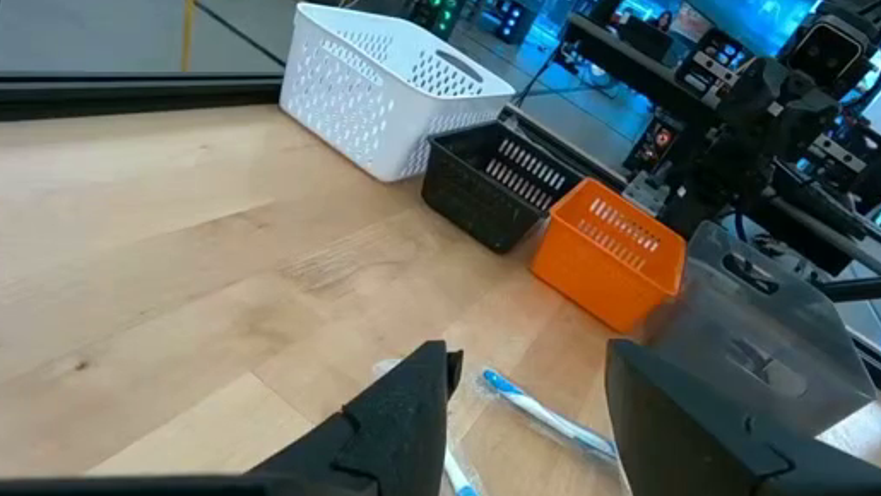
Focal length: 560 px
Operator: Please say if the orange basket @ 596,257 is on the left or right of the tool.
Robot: Right.
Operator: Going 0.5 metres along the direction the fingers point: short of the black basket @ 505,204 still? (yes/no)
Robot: No.
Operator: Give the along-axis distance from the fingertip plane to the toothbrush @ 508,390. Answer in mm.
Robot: 171 millimetres.
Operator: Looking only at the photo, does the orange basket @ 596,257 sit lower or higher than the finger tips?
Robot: Higher.
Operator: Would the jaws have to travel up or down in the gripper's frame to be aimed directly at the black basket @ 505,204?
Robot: Down.
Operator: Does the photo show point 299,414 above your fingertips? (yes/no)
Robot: No.
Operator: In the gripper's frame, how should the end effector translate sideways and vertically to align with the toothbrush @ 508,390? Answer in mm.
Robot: 9 millimetres right, 119 millimetres down.
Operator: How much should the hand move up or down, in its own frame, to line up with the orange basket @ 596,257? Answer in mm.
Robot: 82 millimetres down.
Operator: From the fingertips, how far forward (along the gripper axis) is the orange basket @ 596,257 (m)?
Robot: 0.293 metres.
